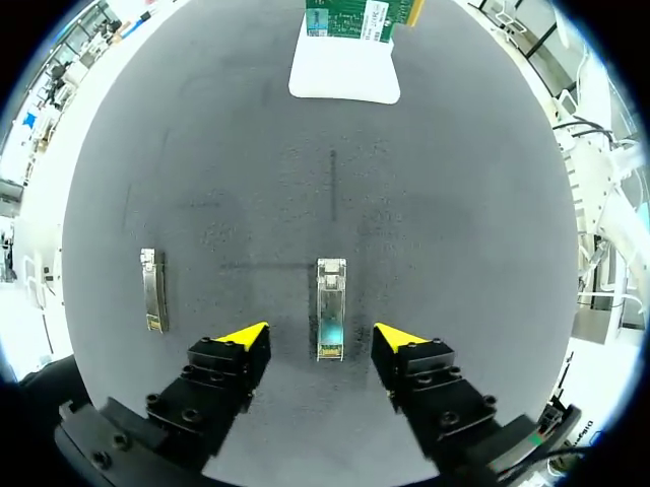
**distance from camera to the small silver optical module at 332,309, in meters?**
Approximately 0.112 m

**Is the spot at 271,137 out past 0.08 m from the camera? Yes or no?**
Yes

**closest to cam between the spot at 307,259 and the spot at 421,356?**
The spot at 421,356

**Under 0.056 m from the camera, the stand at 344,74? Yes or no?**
No

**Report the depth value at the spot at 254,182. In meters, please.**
Approximately 0.118 m

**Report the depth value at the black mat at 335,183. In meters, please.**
Approximately 0.119 m

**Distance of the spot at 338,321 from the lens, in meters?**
Approximately 0.111 m

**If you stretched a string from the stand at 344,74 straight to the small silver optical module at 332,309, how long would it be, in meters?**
Approximately 0.162 m

